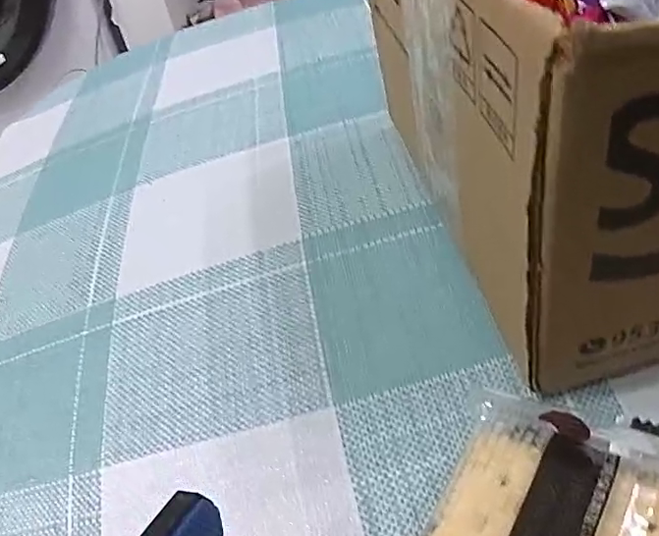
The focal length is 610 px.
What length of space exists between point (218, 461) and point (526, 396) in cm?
9.0

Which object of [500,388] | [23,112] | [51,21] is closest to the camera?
[500,388]

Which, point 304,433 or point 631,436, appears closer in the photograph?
point 631,436

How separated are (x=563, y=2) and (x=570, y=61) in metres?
0.093

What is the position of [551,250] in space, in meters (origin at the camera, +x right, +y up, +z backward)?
(0.042, 0.004, -0.111)

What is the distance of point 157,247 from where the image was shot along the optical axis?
0.807 ft

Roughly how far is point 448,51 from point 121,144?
0.775 ft

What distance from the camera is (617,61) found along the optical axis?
8.0 centimetres

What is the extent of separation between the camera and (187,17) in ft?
4.977

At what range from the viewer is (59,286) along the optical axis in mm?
249

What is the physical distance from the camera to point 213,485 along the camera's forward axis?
0.536ft

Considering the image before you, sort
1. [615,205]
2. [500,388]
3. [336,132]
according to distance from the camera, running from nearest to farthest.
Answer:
[615,205]
[500,388]
[336,132]

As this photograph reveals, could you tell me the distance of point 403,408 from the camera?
0.165 m

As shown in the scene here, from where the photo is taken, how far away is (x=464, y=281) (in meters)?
0.191

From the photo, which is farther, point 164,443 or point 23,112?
point 23,112

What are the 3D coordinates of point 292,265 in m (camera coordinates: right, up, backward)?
(-0.013, 0.001, -0.217)

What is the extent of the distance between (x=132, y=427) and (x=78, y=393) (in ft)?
0.107

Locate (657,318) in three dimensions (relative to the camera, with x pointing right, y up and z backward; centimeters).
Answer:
(7.9, -1.2, -13.2)

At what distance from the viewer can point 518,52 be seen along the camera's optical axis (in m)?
0.094

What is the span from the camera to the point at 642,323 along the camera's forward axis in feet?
0.434

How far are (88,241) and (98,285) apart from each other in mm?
34

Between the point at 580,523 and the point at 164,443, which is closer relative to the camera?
the point at 580,523
